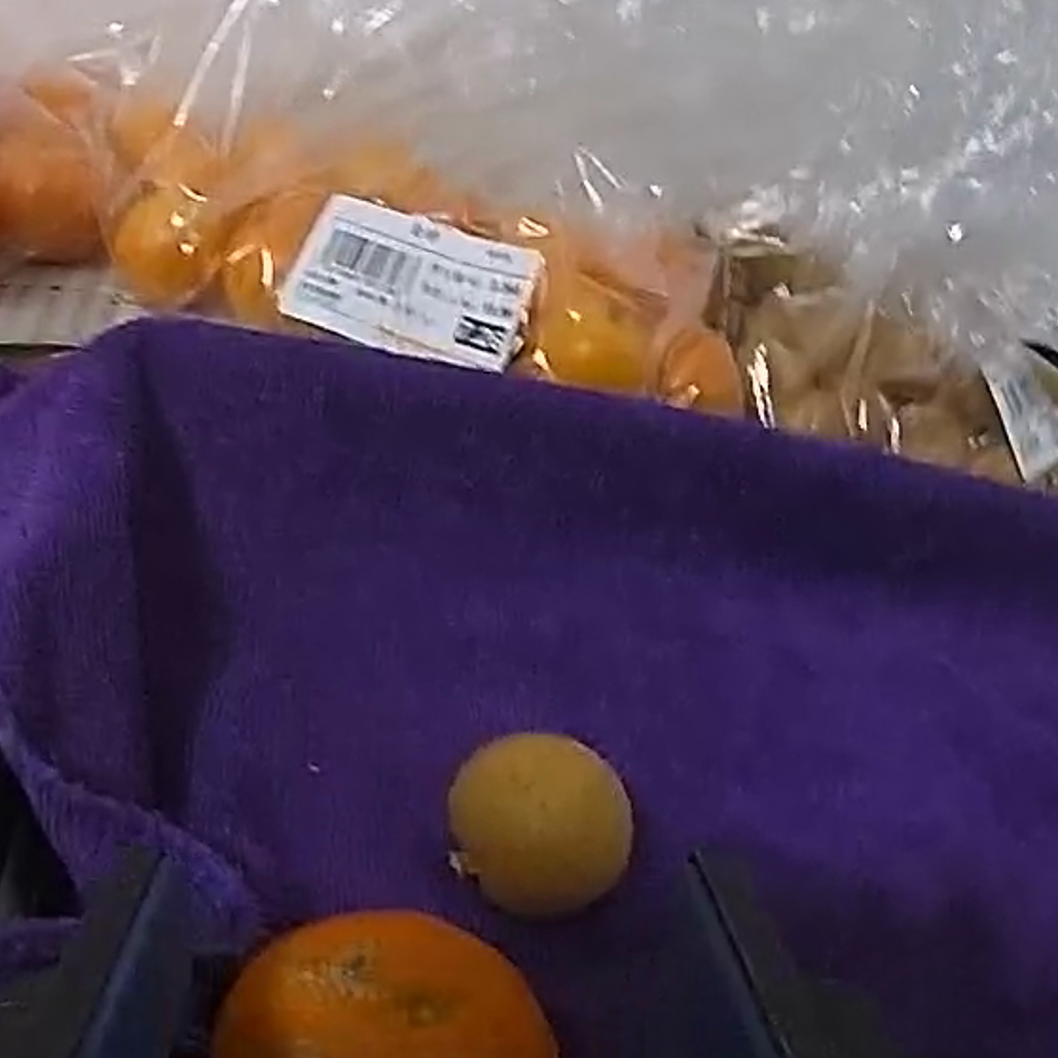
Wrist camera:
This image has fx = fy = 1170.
Input: Someone wants to drag the purple towel seen at (251, 584) to the dull yellow-orange fruit seen at (535, 806). Do they drag it right or left in the picture?
Output: right
Input: To get to the dull yellow-orange fruit seen at (535, 806) in this view, which way must the white barcode label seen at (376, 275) slide, left or right?
Output: right
Input: In terms of width, is the dull yellow-orange fruit seen at (535, 806) larger than 0.07 m? Yes or no?
Output: no
Input: The purple towel seen at (251, 584) stays where it is. Does the white barcode label need to move up or down in the image to get there?
Output: down
Input: In camera depth, does carrying the white barcode label to the dull yellow-orange fruit seen at (535, 806) take it farther from the lens or closer to the lens?
Output: closer
Input: If the dull yellow-orange fruit seen at (535, 806) is your reference, is the white barcode label up or down in this image?
Output: up
